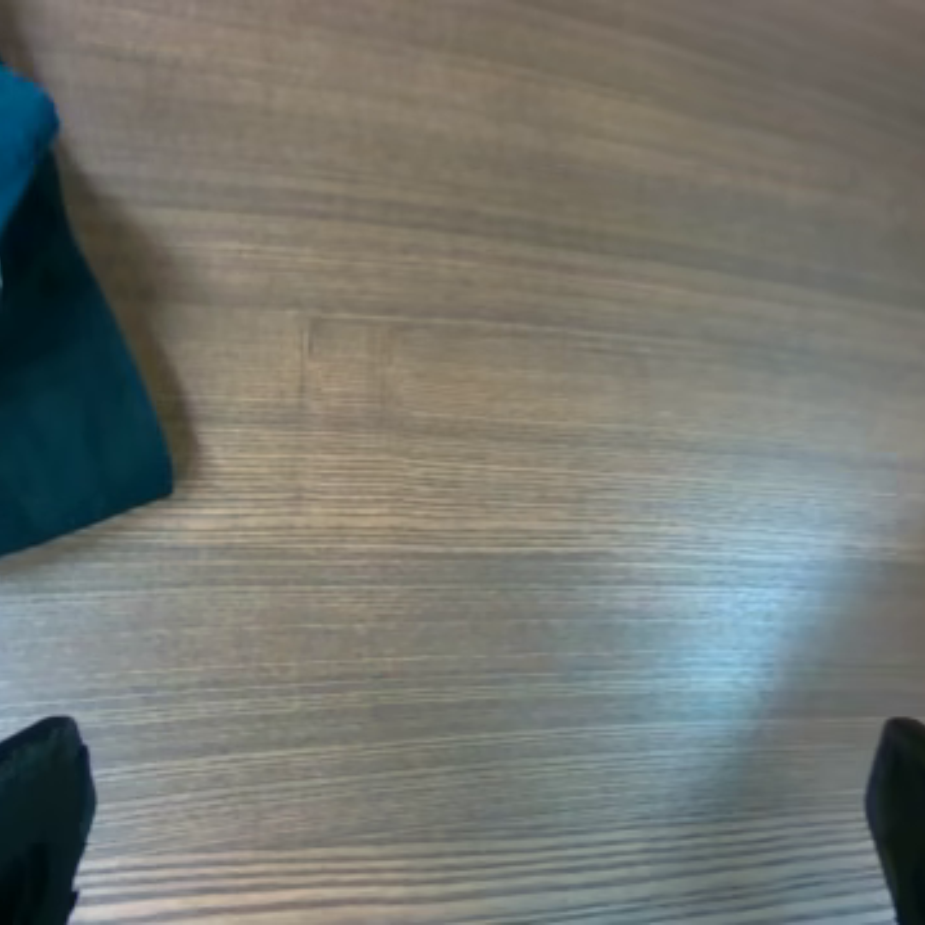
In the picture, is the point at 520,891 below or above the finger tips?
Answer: Below
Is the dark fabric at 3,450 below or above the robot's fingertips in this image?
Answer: Above
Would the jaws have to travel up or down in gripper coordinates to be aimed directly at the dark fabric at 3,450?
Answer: Down
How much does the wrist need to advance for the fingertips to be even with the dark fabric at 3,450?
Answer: 18 cm
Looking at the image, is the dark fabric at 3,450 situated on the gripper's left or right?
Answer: Left
